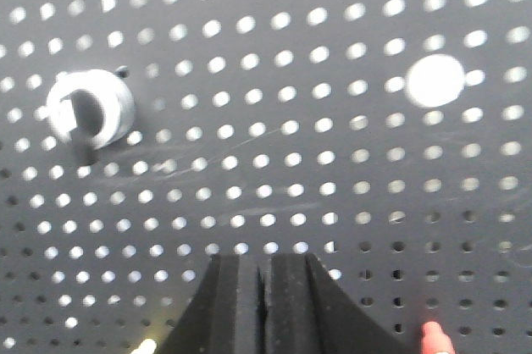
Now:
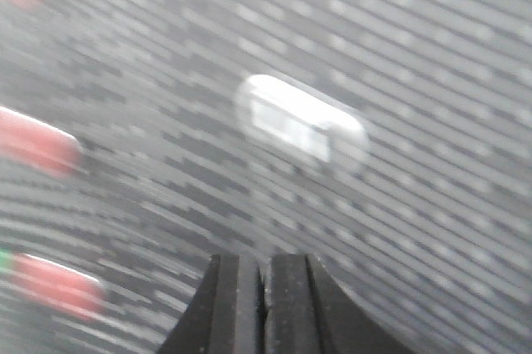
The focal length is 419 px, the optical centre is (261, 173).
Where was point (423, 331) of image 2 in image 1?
hidden
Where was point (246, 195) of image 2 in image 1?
[12, 174]
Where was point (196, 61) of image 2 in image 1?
out of view
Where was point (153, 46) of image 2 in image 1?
out of view
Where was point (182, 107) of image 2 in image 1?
out of view
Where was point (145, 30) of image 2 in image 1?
out of view
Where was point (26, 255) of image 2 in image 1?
out of view
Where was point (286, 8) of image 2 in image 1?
out of view
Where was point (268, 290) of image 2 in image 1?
on the gripper
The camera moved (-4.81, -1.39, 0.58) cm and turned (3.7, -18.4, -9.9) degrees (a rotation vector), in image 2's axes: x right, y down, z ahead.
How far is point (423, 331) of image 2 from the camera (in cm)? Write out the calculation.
Match in image 1: hidden, so can't triangulate
Depth ≈ 23.7 cm
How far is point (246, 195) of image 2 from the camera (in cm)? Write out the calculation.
Match in image 1: (12, 174)
Lens distortion: small
Without the rotation = (12, 174) rotated by (-3.7, 18.4, 9.9) degrees = (170, 172)
Shift in x = 170 - 246 = -76 px
Pixels from centre = 170 - 261 = -91 px
Depth = (focal length · move right - pixels from centre · move ahead) / shift = (419 · (-4.81) - (-91) · 0.58) / (-76) = (-2015.39 - (-52.78)) / (-76) = -1962.61 / (-76) = 25.8 cm
